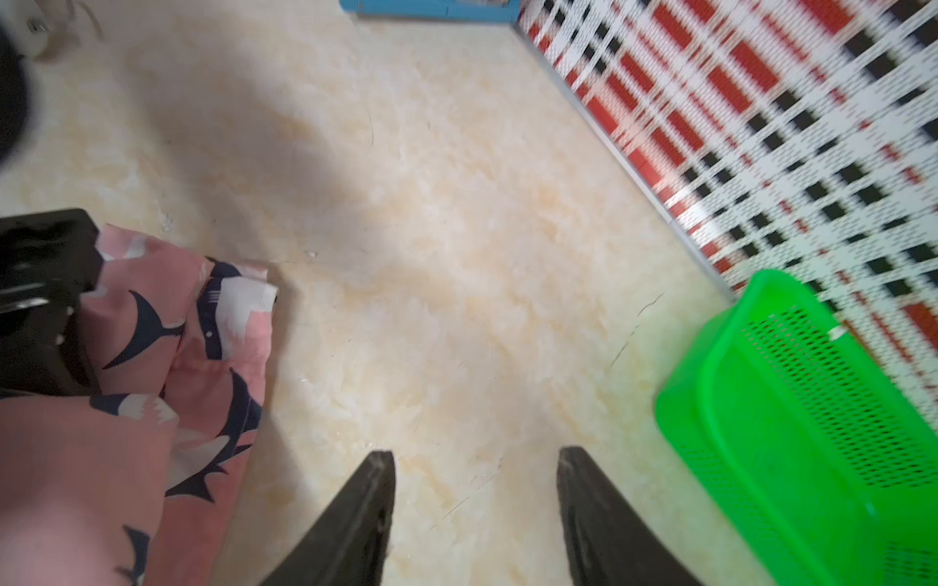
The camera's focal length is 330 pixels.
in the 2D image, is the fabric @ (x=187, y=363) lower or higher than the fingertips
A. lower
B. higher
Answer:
B
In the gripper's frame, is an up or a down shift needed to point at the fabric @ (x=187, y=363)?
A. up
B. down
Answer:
B
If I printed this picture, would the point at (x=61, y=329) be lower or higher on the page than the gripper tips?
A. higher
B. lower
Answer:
A
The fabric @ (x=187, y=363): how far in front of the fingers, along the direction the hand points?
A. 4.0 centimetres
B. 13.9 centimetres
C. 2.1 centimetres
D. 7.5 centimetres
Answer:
B
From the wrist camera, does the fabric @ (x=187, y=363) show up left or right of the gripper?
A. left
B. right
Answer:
A
